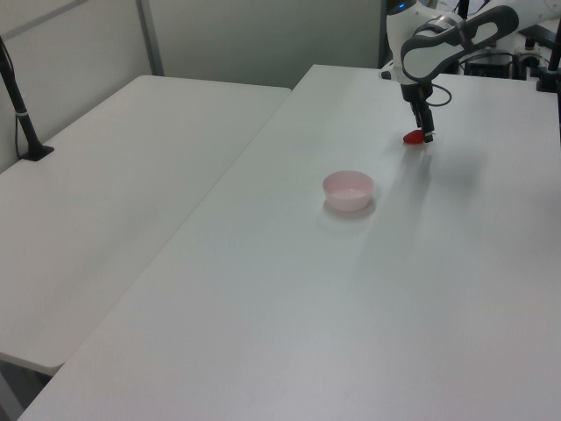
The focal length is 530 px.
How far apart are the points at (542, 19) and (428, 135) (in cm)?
41.6
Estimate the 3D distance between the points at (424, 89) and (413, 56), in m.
0.191
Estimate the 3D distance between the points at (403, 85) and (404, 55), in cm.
17.8
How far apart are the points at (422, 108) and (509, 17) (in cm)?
35.8
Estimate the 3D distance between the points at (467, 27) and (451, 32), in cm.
3.3
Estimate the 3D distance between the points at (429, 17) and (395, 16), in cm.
7.2
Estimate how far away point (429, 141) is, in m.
1.379
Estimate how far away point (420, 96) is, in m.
1.312
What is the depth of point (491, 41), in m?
1.039
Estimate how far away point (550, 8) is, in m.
0.974
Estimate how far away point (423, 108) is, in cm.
132.8
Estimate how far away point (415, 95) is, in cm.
131.2
